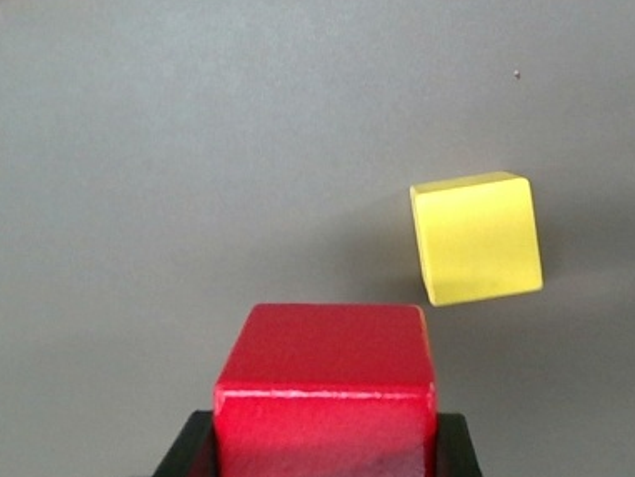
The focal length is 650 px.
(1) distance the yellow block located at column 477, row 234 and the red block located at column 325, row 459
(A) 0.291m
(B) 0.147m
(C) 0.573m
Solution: B
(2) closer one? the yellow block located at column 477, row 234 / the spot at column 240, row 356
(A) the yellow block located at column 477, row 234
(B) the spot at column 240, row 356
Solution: B
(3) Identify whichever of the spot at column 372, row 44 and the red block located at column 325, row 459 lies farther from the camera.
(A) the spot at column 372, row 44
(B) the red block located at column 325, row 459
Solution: A
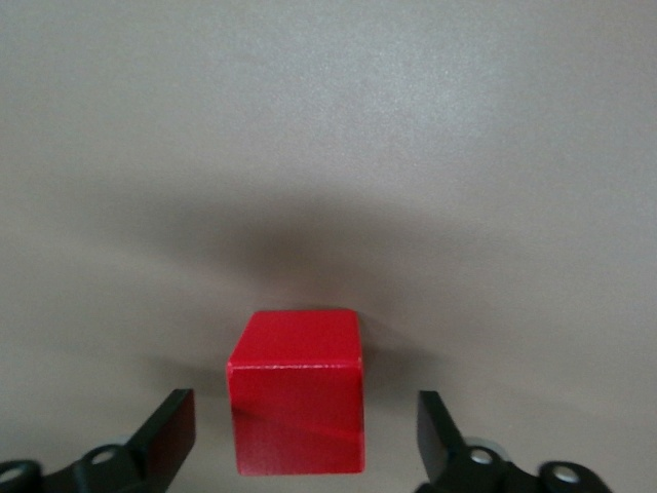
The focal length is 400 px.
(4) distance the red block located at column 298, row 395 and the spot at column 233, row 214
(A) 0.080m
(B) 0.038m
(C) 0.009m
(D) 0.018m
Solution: A
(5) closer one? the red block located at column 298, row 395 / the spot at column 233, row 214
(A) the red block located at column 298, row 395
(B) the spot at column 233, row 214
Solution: A
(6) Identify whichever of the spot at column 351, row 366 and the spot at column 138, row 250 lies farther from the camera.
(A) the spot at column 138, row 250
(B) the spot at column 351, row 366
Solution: A
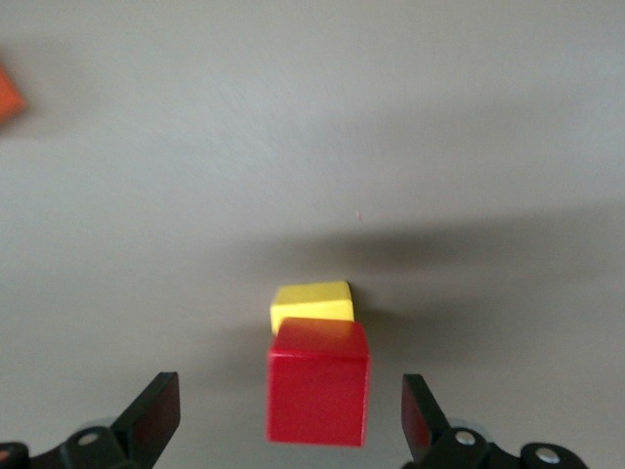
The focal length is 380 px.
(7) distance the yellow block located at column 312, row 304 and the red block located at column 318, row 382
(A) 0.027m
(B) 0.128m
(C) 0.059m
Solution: C
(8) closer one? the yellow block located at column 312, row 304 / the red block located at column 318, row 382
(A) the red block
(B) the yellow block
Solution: A
